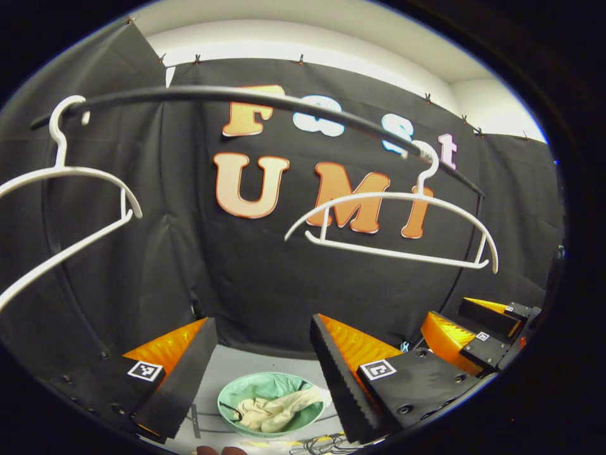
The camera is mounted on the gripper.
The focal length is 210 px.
The depth gap between the rail at 237,97 and the farther grey floor at 244,366 is 80.3 cm.
In the real scene, the grey floor at 244,366 and the rail at 237,97 are separated by 140.6 cm, point to point.
The depth of the spot at pixel 295,84 is 76.4 cm.
The Euclidean distance from the spot at pixel 312,376 to the spot at pixel 294,149 measures 150.8 cm.
The distance from the camera to the spot at pixel 310,84 is 76.9 cm.
The distance between the lens and the spot at pixel 312,376 is 98.5 cm.
Measured from the camera, the spot at pixel 102,190 is 40.5 cm away.
In this image, the depth of the spot at pixel 231,271 is roughly 94.0 cm.
